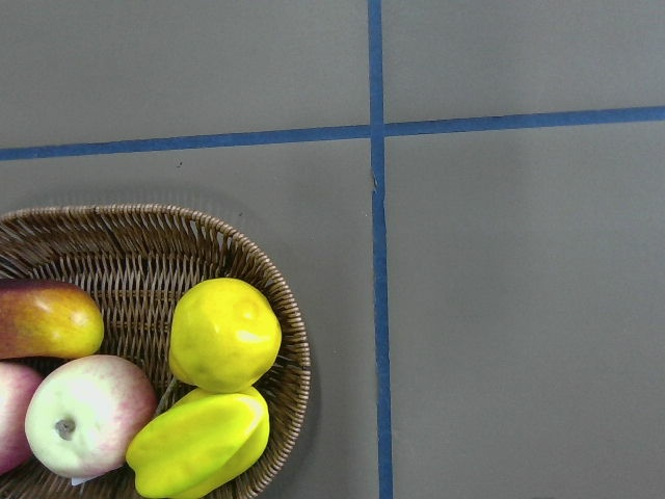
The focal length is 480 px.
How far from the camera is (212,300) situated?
309 mm

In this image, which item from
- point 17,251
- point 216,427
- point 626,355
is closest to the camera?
point 216,427

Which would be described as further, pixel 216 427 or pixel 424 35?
pixel 424 35

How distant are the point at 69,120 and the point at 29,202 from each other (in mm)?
77

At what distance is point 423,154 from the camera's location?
0.362 metres

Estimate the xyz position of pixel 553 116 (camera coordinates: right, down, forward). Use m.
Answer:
(0.160, -0.096, 0.350)

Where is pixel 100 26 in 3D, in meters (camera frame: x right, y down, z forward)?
(-0.195, -0.185, 0.400)

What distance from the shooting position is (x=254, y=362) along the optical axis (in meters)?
0.305

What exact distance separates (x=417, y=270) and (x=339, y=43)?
0.609 ft

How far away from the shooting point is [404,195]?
36.4cm

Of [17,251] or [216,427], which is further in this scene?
[17,251]

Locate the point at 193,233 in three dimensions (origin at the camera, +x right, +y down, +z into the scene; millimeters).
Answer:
(-103, -11, 354)

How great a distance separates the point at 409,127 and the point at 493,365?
18.8 cm

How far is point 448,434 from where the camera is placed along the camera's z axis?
0.356 metres

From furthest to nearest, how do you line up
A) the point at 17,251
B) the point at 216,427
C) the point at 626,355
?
the point at 17,251 → the point at 626,355 → the point at 216,427

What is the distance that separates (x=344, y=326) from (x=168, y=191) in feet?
0.583

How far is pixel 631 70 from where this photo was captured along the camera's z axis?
1.125 ft

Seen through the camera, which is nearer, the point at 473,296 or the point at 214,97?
the point at 473,296

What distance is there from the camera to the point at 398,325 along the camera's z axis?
363mm

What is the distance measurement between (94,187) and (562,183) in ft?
1.205

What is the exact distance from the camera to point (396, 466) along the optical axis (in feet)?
1.181

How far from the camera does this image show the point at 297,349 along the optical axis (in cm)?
32.9
